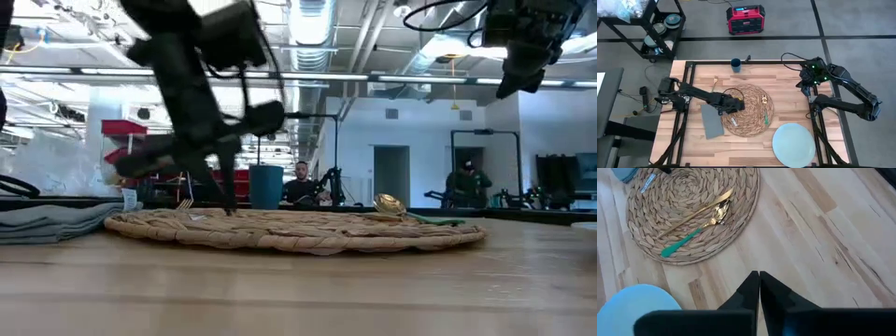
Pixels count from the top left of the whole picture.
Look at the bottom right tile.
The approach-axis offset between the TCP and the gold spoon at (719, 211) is 26 cm.
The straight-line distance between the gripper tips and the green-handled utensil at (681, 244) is 29 cm.
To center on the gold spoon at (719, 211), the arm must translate left.
